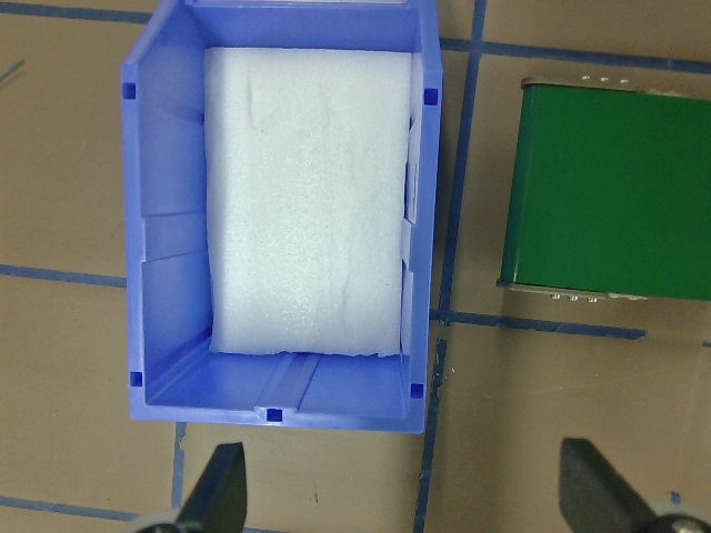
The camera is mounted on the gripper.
Prompt: Along the viewing direction, how far away is pixel 343,300, in centimeters?
Response: 44.7

Prompt: What distance separates pixel 93,219 from the camera, in centimeters?
Response: 48.1

Prompt: What's the camera's distance to pixel 50,416, in centimeters?
Response: 50.8

Prompt: Is pixel 80,289 further away from the camera than pixel 604,91?
Response: yes

Prompt: Can you tell how far pixel 129,508 is from the camera, in centimeters?
Response: 51.6

Prompt: What's the distance to pixel 440,493 from the camera position, in centimeters?
Response: 50.1

Prompt: How distant is pixel 80,289 from pixel 129,508, in centimeters?
Response: 22.5

